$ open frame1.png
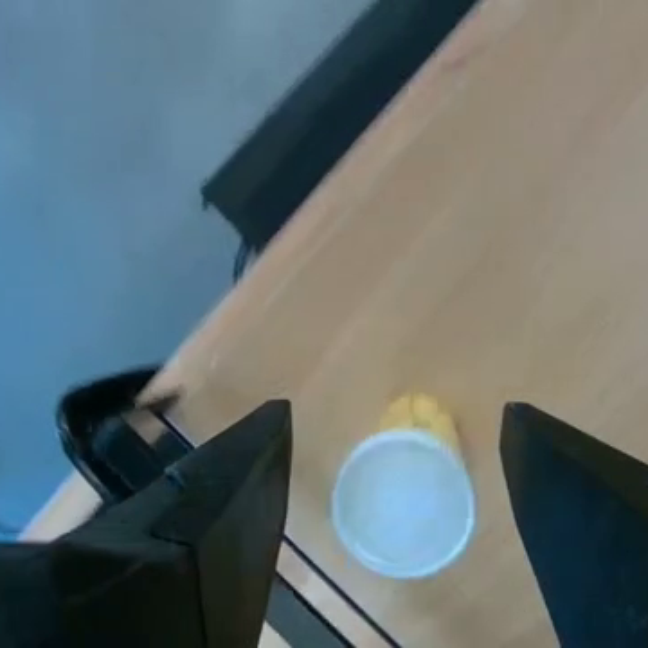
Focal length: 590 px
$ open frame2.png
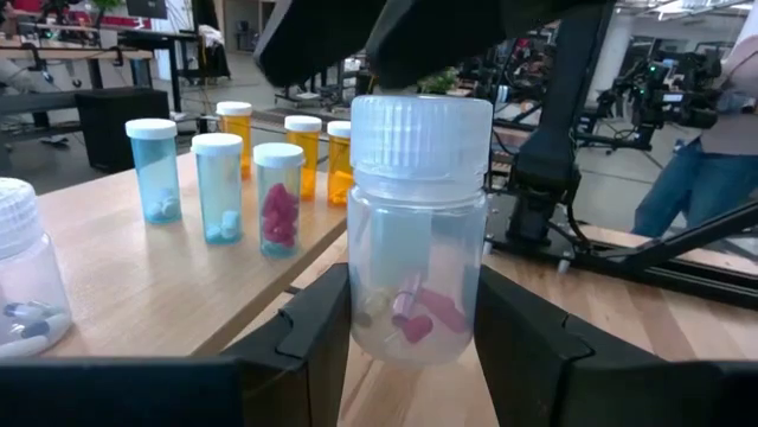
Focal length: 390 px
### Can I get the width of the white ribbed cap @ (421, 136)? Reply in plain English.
The estimated width of the white ribbed cap @ (421, 136) is 17 millimetres.

